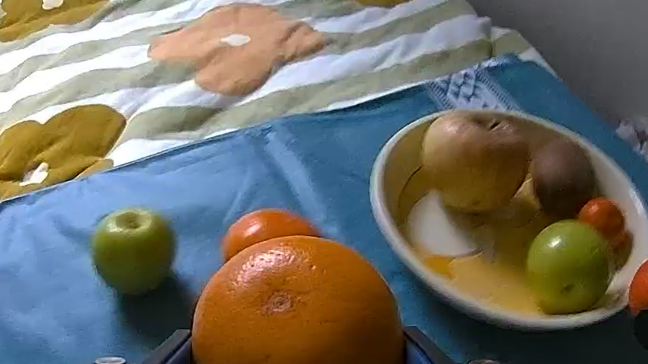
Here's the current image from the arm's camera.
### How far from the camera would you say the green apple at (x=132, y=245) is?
Looks like 30.6 centimetres.

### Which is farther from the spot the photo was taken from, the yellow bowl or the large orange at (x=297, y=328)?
Looks like the yellow bowl.

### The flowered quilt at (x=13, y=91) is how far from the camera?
82.9 centimetres from the camera.

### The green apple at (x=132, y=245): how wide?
Roughly 4.9 centimetres.

